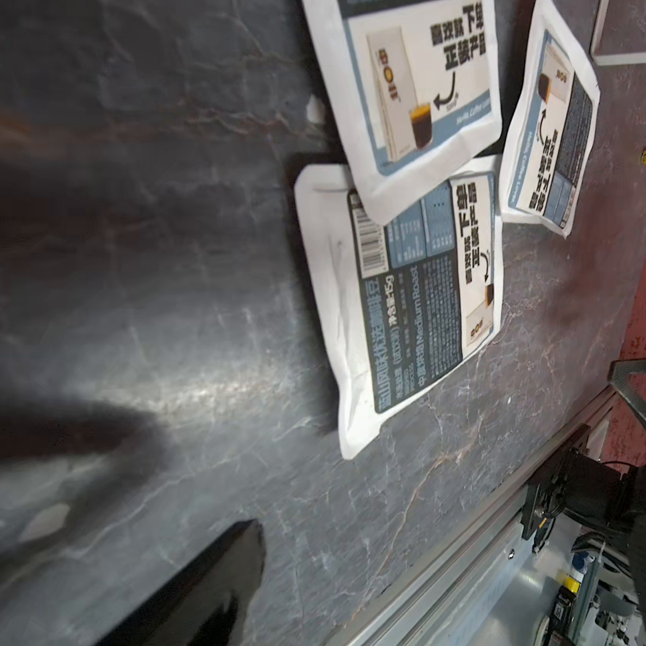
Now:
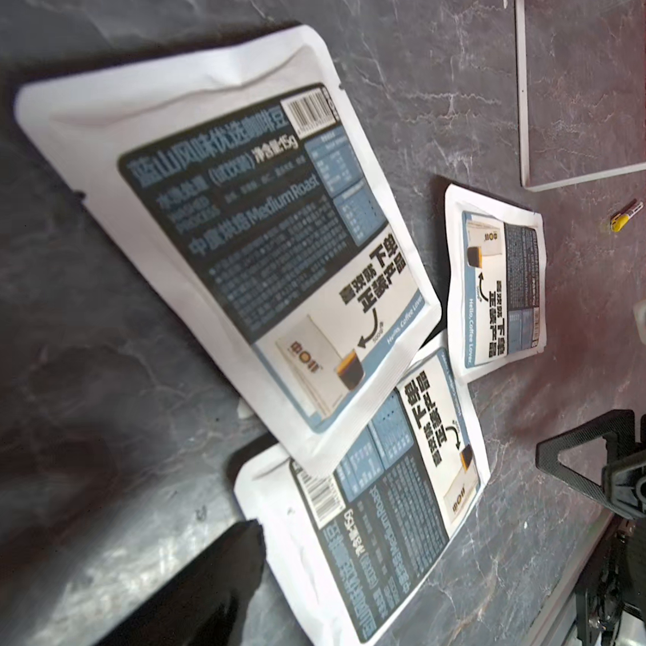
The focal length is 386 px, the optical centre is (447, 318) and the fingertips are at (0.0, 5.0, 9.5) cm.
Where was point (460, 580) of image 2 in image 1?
[452, 417]
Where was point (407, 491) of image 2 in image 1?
[441, 290]
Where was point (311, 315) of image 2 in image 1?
[403, 31]
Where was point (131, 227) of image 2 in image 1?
out of view
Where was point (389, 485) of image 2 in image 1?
[427, 274]
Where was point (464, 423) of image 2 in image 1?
[494, 261]
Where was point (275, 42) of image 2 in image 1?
out of view
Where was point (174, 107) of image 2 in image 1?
out of view
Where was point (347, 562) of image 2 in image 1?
[379, 325]
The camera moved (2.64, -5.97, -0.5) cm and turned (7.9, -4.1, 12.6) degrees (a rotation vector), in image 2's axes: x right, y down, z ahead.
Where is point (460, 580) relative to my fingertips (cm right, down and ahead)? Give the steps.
Match in image 1: (452, 417)
Lens distortion: small, but non-square pixels can throw off triangulation
Estimated depth ~ 22.3 cm
Right of the camera ~ 0.8 cm
Down from the camera ~ 14.2 cm
From the fingertips = (right, down, depth) - fingertips = (0.8, 14.2, 22.3) - (0.0, 5.0, 9.5) = (0.8, 9.2, 12.8) cm
If I closed now, would that point be between the fingertips? no
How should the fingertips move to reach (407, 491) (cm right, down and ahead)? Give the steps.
Match in image 1: (441, 290)
Lens distortion: small, but non-square pixels can throw off triangulation
Estimated depth ~ 16.9 cm
Right of the camera ~ -1.7 cm
Down from the camera ~ 7.1 cm
From the fingertips = (right, down, depth) - fingertips = (-1.7, 7.1, 16.9) - (0.0, 5.0, 9.5) = (-1.7, 2.1, 7.4) cm
If I closed now, would that point be between the fingertips? no
